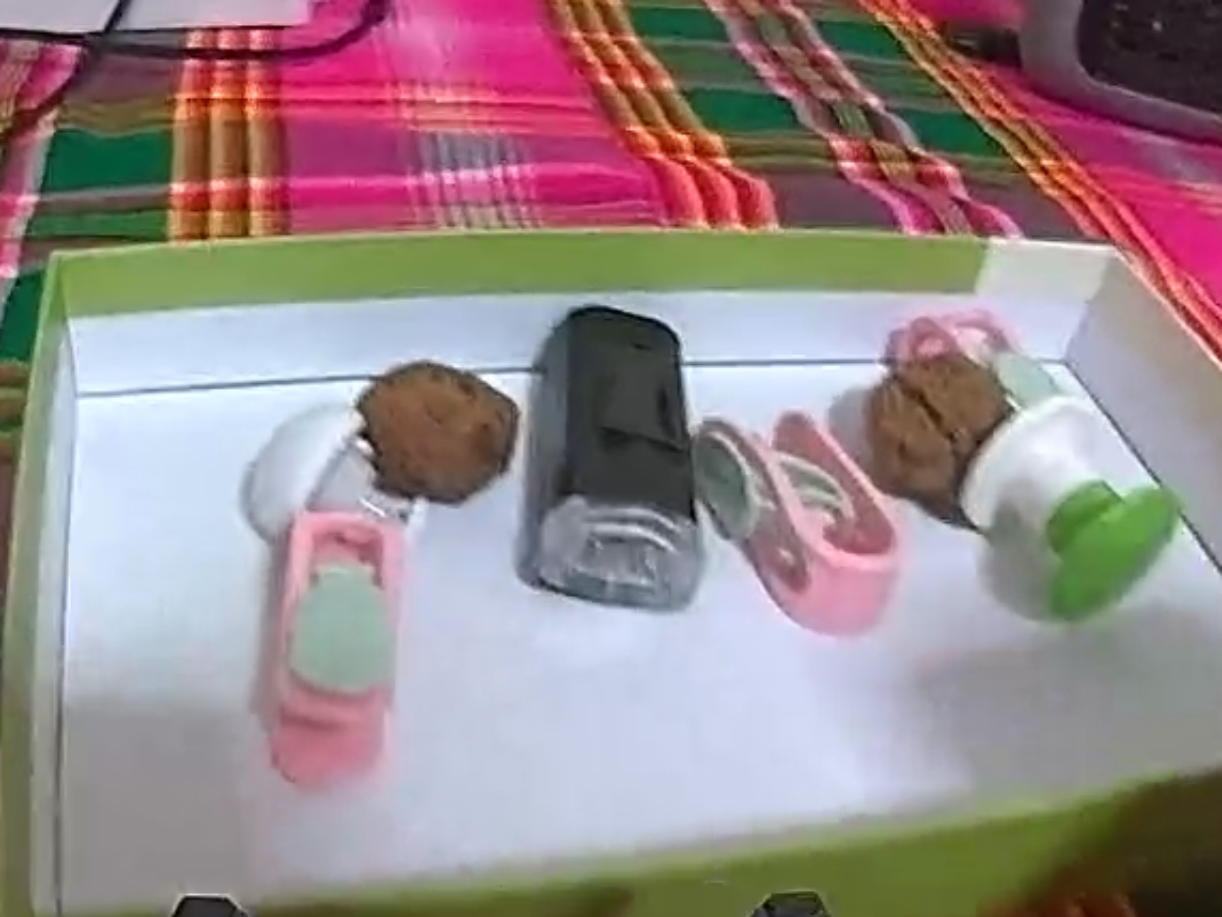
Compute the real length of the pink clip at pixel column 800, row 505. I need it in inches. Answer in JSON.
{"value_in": 1.8}
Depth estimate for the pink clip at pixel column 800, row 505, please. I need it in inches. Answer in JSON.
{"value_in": 9.1}
